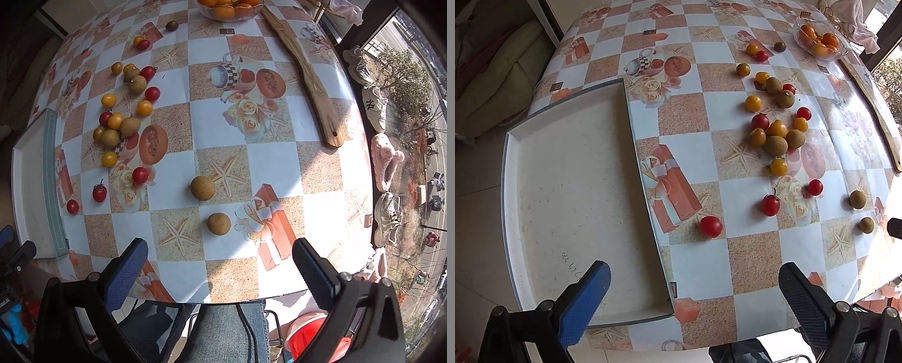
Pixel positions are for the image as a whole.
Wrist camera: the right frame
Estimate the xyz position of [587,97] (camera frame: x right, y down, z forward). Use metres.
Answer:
(-0.129, -0.121, 0.250)

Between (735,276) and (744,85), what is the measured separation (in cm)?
26.3

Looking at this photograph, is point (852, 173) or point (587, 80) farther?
point (587, 80)

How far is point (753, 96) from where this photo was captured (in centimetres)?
23.9

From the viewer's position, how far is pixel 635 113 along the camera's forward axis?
264mm

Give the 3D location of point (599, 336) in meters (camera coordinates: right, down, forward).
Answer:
(-0.104, 0.187, 0.183)

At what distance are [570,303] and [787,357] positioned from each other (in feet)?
3.426

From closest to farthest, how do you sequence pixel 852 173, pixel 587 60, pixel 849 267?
pixel 849 267 → pixel 852 173 → pixel 587 60

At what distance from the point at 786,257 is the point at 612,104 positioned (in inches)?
12.05

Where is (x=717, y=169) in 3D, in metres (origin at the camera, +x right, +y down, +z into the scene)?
(0.045, -0.014, 0.235)

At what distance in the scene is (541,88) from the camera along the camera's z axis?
29.8cm

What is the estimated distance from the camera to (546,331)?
4.6cm

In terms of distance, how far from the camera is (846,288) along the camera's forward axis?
0.174m

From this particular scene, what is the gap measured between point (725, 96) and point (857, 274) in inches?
12.60

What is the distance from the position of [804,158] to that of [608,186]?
0.255 metres

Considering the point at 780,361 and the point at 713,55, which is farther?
the point at 780,361

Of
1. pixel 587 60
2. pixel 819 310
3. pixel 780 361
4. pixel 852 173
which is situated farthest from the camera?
pixel 780 361

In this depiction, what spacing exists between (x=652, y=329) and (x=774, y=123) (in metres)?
0.289

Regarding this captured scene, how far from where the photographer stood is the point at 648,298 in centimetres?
19.5

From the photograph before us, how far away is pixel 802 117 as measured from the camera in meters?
0.238

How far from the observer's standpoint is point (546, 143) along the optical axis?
0.842 ft

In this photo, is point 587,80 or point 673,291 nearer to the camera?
point 673,291

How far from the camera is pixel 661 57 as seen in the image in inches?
11.65
